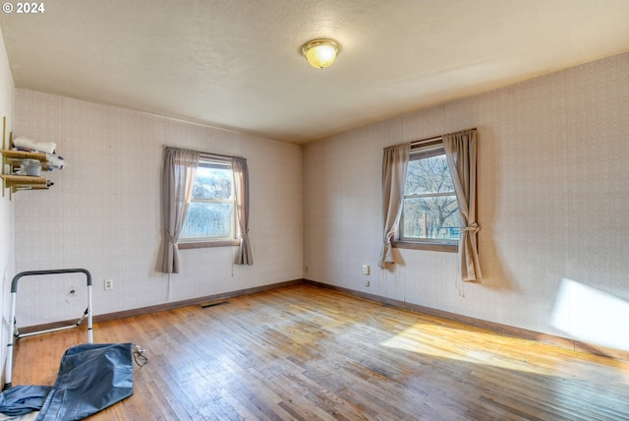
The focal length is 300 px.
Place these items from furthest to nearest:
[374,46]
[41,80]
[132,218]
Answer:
[132,218] > [41,80] > [374,46]

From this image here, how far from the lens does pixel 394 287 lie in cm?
417

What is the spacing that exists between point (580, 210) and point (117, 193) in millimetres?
5037

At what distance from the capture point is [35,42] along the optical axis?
2324 millimetres

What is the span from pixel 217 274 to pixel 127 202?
161cm

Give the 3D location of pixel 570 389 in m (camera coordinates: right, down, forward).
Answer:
(1.84, 1.28, 2.15)

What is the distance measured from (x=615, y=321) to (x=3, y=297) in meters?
4.94

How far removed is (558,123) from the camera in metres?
2.90

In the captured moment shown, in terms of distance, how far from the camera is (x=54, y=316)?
3293 mm

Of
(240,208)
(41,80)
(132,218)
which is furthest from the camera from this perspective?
(240,208)

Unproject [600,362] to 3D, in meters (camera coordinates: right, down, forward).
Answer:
(2.43, 1.29, 2.53)

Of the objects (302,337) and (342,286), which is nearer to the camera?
(302,337)

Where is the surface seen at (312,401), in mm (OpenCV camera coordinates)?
(-17, 1290, 2020)

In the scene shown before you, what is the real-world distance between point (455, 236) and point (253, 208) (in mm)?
3089

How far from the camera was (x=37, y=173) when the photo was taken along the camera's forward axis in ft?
8.53

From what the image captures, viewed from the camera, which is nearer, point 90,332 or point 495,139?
point 90,332

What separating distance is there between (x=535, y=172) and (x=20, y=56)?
483cm

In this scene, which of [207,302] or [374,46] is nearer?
[374,46]

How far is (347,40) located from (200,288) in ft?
12.3

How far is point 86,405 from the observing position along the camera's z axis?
6.37 ft

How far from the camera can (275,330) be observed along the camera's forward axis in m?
3.32

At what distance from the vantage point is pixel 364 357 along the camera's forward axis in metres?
2.65

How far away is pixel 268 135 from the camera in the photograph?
5012 mm
